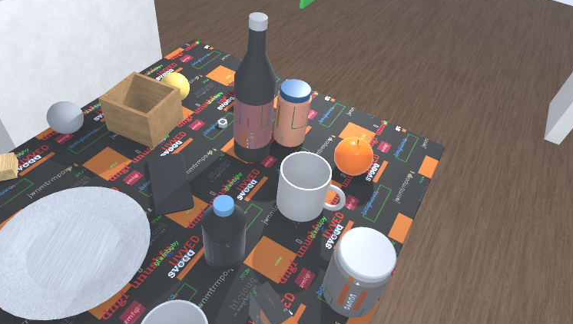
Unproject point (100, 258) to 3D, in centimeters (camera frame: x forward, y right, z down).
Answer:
(64.1, -29.9, 15.5)

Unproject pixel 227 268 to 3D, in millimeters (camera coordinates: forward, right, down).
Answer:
(649, -95, 173)

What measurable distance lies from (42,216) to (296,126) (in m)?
0.485

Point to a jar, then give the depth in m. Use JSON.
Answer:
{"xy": [292, 112], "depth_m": 0.786}

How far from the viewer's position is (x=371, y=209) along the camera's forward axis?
2.524ft

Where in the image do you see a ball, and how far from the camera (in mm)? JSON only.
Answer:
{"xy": [64, 117], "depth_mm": 782}

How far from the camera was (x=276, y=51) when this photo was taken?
9.050 feet

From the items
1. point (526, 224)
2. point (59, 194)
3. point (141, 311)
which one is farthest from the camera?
point (526, 224)

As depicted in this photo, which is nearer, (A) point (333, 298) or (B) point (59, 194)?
(A) point (333, 298)

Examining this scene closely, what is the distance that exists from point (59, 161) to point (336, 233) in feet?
1.804

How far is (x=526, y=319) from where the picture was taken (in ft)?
5.205

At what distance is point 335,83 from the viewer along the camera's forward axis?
2.569m

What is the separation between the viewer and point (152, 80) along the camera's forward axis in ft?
2.758

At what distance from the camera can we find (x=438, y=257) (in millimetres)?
1743

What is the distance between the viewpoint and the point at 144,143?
82.3cm

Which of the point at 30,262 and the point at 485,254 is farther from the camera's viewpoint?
the point at 485,254

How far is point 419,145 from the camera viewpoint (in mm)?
910

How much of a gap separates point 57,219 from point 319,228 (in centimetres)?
45.5

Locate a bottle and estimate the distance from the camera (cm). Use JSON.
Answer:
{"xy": [223, 233], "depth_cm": 58.2}

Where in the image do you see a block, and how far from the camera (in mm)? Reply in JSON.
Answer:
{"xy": [3, 166], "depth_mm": 719}

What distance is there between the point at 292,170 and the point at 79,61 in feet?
4.478
